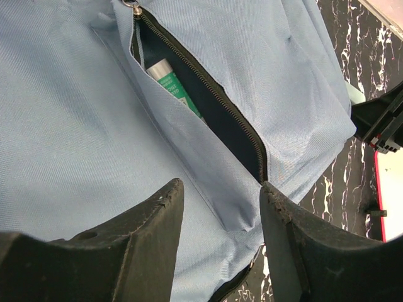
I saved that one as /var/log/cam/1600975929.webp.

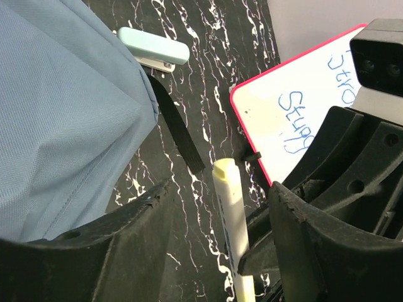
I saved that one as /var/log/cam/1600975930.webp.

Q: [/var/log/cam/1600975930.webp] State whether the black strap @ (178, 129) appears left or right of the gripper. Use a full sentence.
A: For alignment with the black strap @ (178, 129), the direction of travel is left.
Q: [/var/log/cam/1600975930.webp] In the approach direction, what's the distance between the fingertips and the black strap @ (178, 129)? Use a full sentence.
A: The black strap @ (178, 129) lies ahead of the gripper tips, along the gripper axis, by 22.9 cm.
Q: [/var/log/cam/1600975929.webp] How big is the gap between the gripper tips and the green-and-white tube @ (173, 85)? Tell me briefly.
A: Distance from the fingertips to the green-and-white tube @ (173, 85): 11.2 cm.
